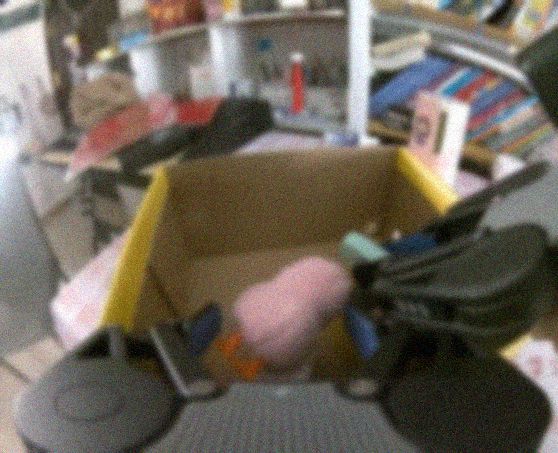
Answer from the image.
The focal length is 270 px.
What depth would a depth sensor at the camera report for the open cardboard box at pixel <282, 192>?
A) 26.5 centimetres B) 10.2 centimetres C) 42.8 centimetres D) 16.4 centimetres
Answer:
A
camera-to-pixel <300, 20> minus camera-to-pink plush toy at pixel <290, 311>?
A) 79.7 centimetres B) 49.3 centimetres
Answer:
B
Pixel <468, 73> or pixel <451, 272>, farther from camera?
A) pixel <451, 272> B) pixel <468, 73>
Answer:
B
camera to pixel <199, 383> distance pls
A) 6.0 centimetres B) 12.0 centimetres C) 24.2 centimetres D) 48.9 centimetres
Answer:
A
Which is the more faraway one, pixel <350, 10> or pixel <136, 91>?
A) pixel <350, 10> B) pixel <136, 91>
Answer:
B
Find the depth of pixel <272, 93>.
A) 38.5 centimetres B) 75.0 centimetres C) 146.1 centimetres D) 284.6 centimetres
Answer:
B
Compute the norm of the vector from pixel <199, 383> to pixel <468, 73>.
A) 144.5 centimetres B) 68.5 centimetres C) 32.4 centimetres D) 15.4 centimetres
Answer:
B
